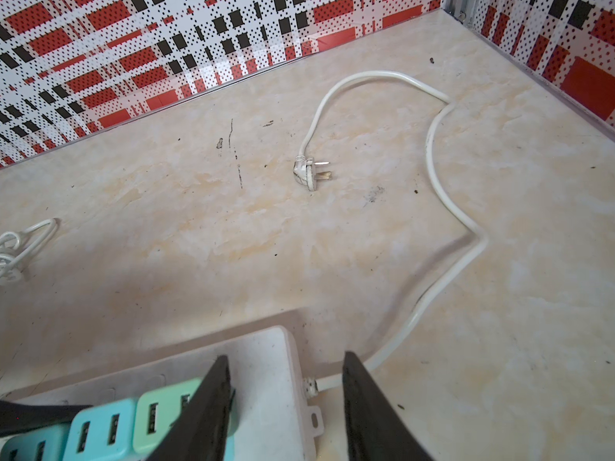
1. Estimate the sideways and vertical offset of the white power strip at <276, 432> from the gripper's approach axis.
Left by 0.3 cm, then down by 8.9 cm
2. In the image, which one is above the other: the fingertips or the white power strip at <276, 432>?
The fingertips
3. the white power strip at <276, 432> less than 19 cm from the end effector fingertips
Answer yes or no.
Yes
